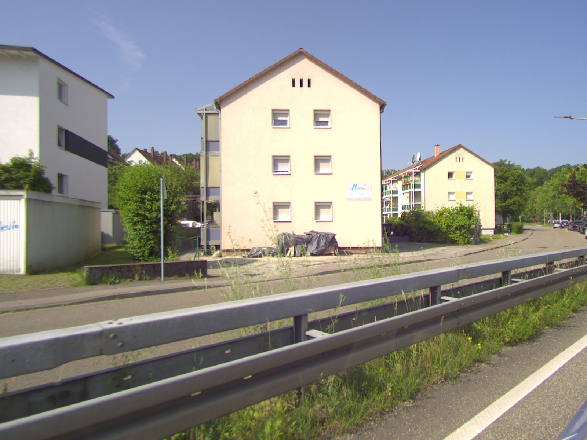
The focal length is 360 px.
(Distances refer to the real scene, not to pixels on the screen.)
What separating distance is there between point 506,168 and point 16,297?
2923 inches

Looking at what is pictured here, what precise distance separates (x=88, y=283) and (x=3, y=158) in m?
15.4

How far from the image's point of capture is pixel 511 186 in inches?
2506

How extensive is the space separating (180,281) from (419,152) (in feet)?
169

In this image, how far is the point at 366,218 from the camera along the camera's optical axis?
21.1 metres

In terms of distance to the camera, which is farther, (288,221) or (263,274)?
(288,221)

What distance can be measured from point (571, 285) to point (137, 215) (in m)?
13.5

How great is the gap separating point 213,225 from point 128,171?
11.6 metres

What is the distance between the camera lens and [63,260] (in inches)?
527

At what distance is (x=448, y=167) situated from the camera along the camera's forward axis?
155 feet

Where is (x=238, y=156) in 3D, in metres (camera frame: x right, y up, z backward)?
(-3.10, 3.49, -20.93)

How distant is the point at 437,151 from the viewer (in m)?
50.1

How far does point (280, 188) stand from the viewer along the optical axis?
68.8 ft

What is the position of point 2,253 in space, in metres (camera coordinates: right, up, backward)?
(-8.52, -0.95, -11.12)

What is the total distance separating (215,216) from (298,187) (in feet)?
26.0

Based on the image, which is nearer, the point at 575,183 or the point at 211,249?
the point at 211,249

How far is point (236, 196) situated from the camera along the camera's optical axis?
2092 centimetres

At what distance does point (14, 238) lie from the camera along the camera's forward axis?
11176 mm

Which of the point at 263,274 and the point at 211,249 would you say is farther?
the point at 211,249

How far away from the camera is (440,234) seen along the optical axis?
2950cm

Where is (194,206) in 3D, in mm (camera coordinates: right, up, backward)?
(-15394, 2068, -57542)

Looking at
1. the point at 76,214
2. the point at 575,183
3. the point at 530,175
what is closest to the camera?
the point at 76,214

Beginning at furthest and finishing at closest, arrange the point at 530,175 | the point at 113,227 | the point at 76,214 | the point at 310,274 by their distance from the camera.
1. the point at 530,175
2. the point at 113,227
3. the point at 76,214
4. the point at 310,274
